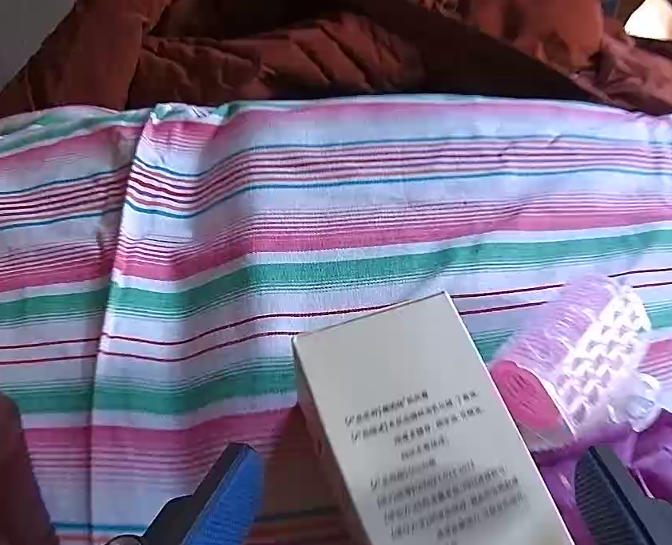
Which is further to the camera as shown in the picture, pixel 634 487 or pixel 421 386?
pixel 421 386

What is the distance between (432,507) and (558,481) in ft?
0.174

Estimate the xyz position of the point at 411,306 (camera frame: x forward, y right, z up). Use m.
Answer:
(0.143, 0.022, -0.010)

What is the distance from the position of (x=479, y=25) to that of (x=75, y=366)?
0.363 metres

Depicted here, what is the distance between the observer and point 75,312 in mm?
201

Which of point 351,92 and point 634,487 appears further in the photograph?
point 351,92

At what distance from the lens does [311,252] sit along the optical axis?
21.8 cm

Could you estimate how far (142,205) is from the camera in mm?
236

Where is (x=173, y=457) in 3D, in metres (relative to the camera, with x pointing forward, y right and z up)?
(0.176, -0.066, -0.070)

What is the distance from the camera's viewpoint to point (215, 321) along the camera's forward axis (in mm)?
202

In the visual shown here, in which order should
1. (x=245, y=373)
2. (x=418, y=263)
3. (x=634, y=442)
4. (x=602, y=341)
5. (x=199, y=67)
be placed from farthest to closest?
(x=199, y=67)
(x=418, y=263)
(x=245, y=373)
(x=602, y=341)
(x=634, y=442)

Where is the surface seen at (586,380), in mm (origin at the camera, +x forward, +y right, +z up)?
(155, 88, -38)

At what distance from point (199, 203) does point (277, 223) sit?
5.2cm

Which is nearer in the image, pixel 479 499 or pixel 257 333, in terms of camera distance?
pixel 479 499

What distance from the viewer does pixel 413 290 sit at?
0.680 feet

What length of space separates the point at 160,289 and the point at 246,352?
0.190 ft

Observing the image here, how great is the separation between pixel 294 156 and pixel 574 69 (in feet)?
0.908

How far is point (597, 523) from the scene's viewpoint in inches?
3.40

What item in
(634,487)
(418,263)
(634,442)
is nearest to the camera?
(634,487)

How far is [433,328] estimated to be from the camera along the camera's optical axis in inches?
5.49

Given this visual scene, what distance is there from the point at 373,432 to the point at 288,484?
0.189 feet

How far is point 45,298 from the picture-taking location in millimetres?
206

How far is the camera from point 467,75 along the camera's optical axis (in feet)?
1.124
